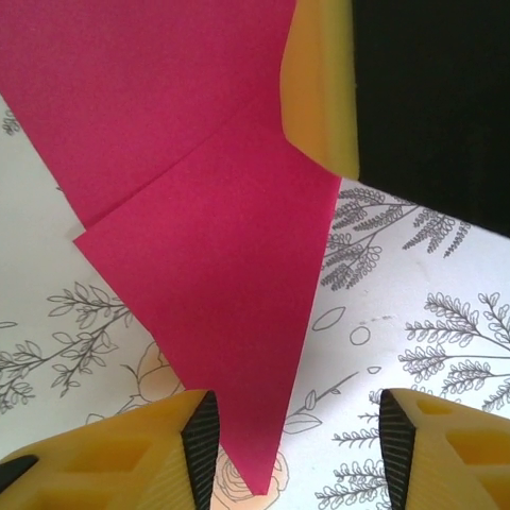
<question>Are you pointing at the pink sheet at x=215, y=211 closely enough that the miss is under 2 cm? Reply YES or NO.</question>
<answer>NO</answer>
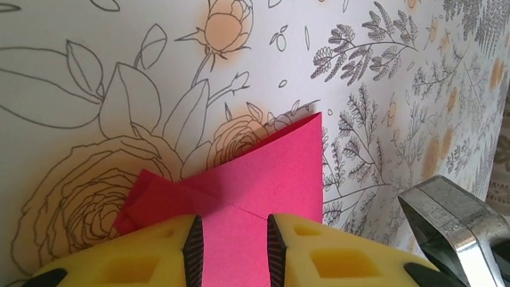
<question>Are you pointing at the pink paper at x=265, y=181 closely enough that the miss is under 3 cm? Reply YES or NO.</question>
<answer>YES</answer>
